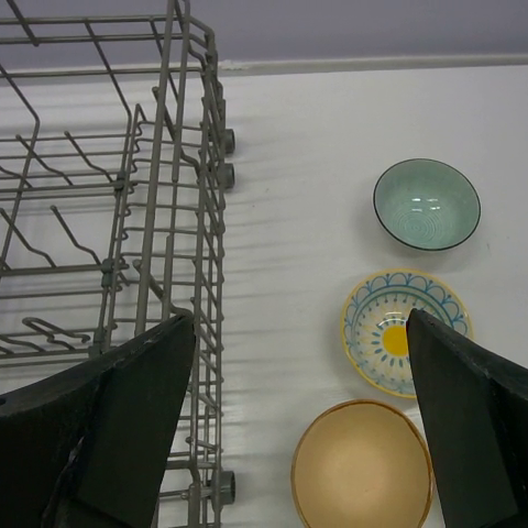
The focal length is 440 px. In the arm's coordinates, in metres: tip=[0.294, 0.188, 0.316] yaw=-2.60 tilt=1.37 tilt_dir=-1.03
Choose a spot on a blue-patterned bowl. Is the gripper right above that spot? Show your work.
Blue-patterned bowl: at (377, 307)
Where the gripper would land: (311, 430)
Offset right in the picture ≈ 0.068 m
Offset up in the picture ≈ 0.120 m
Picture right, in the arm's axes = (cos(yaw), sin(yaw)) = (cos(-2.60), sin(-2.60)) = (-0.857, -0.516)
Picture up, in the arm's axes = (-sin(yaw), cos(yaw)) = (0.516, -0.857)
Move = offset right × picture right + offset up × picture up = 0.068 × (-0.857, -0.516) + 0.120 × (0.516, -0.857) = (0.004, -0.138) m
New position = tip + move = (0.294, 0.188) + (0.004, -0.138) = (0.298, 0.050) m
Length of the move = √(0.004² + (-0.138)²) = 0.138 m
Lined up (within 0.02 m)? 0.138 ≥ 0.02, so no
